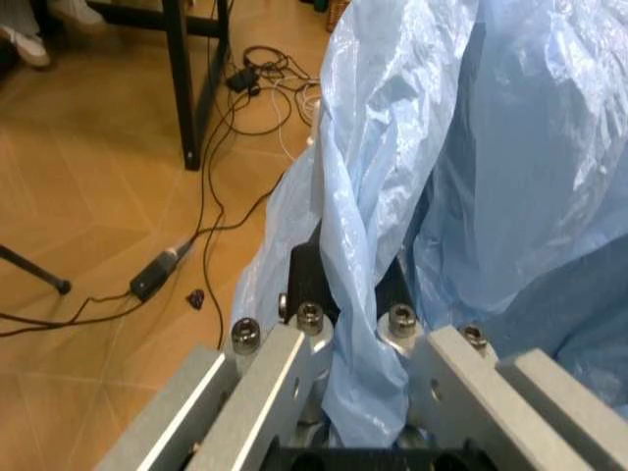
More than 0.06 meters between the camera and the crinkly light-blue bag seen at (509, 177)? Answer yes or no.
Yes

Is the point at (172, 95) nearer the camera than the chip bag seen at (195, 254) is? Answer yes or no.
I can't see the chip bag here.

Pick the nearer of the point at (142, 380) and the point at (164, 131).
The point at (142, 380)

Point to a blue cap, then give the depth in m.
This image doesn't seem to have a blue cap in it.

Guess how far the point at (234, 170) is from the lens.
1.29 meters

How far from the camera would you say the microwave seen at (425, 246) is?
The camera can't see the microwave from here.

